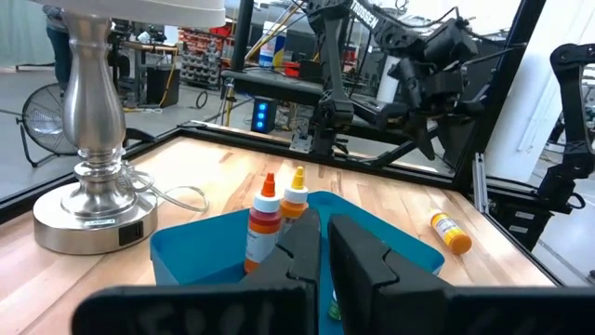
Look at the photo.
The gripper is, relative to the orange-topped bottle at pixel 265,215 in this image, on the right.
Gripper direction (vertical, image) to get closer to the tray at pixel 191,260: down.
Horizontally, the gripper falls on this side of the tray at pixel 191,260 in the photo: right
